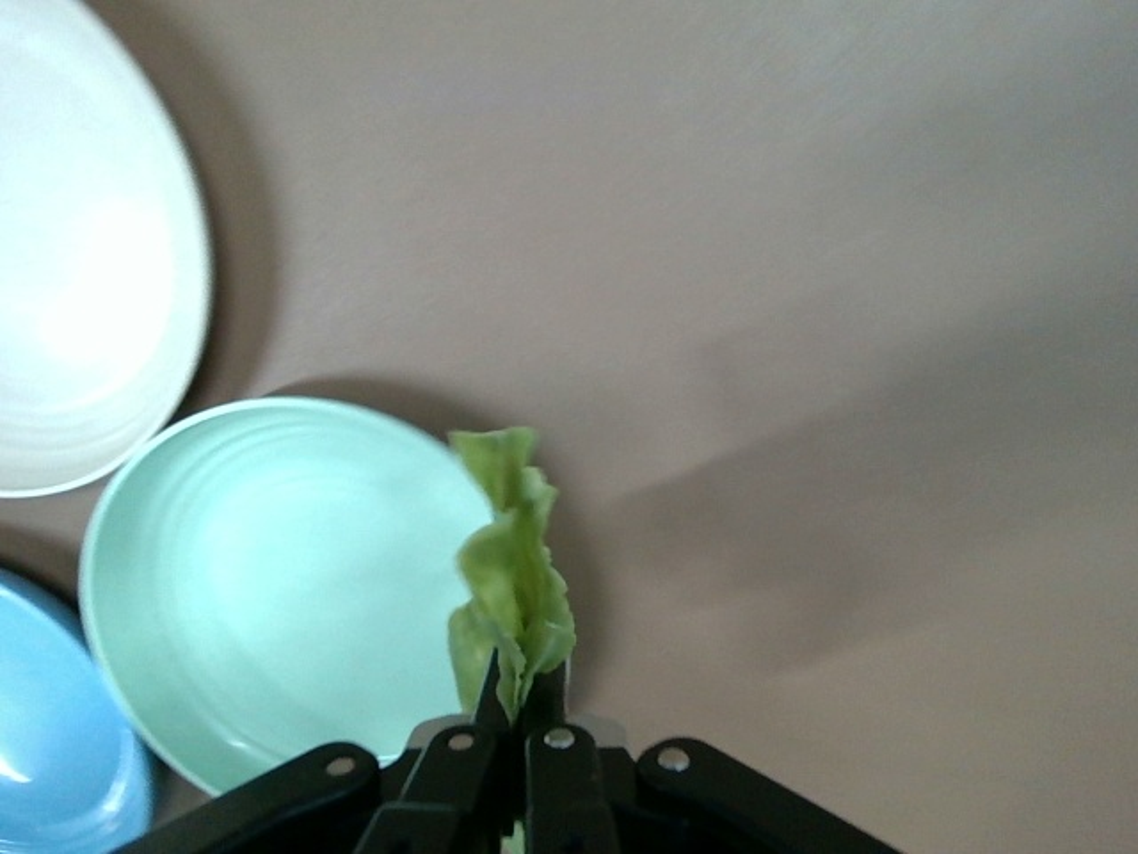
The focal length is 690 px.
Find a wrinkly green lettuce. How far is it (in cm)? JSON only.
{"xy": [512, 586], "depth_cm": 14.0}
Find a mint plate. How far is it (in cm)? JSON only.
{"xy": [267, 588], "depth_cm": 29.8}
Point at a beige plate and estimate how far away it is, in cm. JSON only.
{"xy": [80, 249], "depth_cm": 26.0}
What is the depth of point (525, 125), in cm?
23.0
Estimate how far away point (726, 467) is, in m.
0.256
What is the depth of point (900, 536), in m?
0.256
